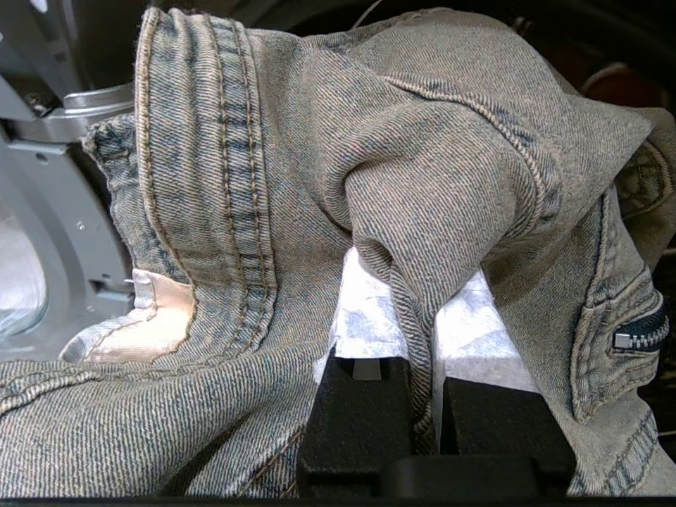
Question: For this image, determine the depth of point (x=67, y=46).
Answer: 11.2 in

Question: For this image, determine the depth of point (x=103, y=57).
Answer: 11.6 in

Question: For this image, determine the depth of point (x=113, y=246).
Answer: 14.1 in

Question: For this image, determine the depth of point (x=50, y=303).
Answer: 16.7 in

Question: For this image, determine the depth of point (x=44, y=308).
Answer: 16.9 in

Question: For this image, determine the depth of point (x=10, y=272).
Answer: 15.7 in

